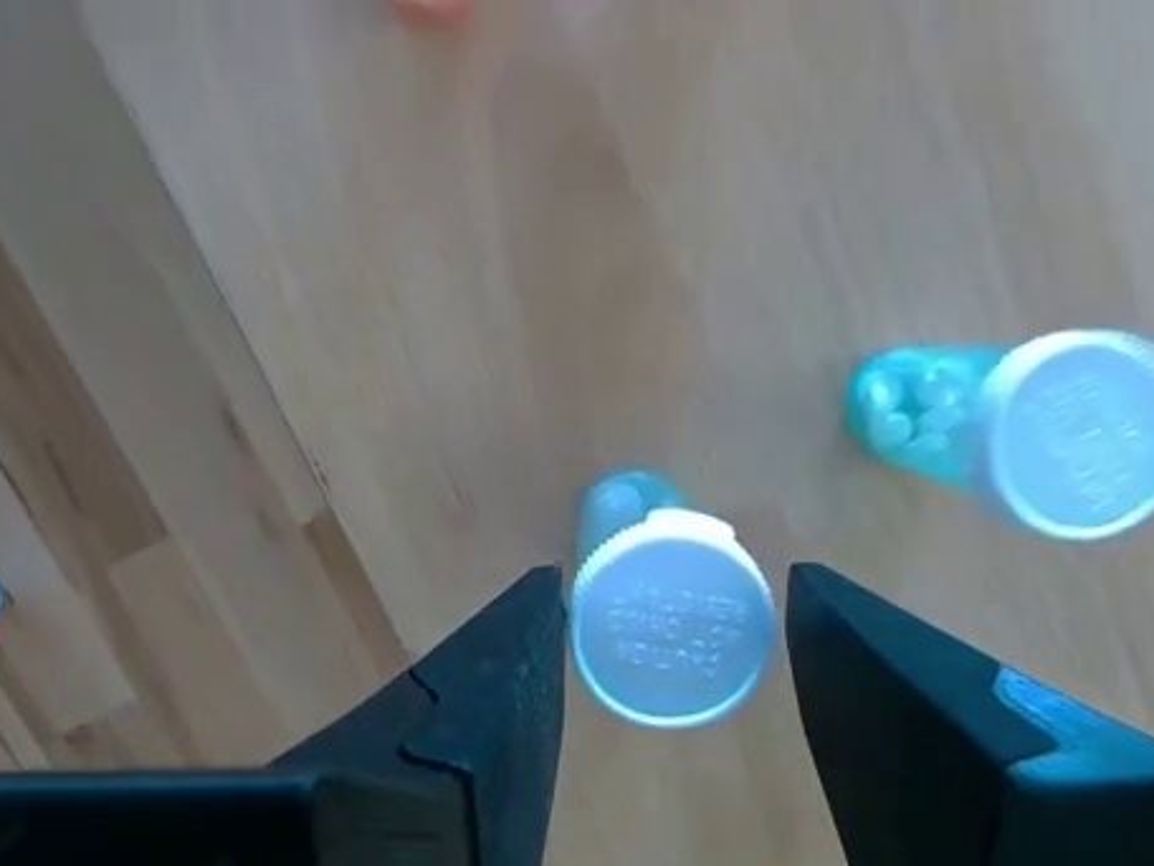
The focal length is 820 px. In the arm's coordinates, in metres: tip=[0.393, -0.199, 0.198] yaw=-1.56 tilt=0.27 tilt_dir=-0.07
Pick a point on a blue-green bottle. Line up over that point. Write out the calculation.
Blue-green bottle: pixel (666, 616)
Where the gripper would land: (690, 597)
Offset right in the image ≈ -0.004 m
Offset up in the image ≈ -0.001 m
Image right, in the arm's axes = (cos(yaw), sin(yaw)) = (cos(-1.56), sin(-1.56)) = (0.011, -1.000)
Image up, in the arm's axes = (-sin(yaw), cos(yaw)) = (1.000, 0.011)
Move = offset right * image right + offset up * image up = -0.004 * (0.011, -1.000) + (-0.001) * (1.000, 0.011) = (-0.001, 0.004) m
New position = tip + move = (0.393, -0.199) + (-0.001, 0.004) = (0.392, -0.195) m
Distance to move = sqrt((-0.001)^2 + 0.004^2) = 0.004 m
Lined up before moving (within 0.02 m)? 0.004 < 0.02, so yes
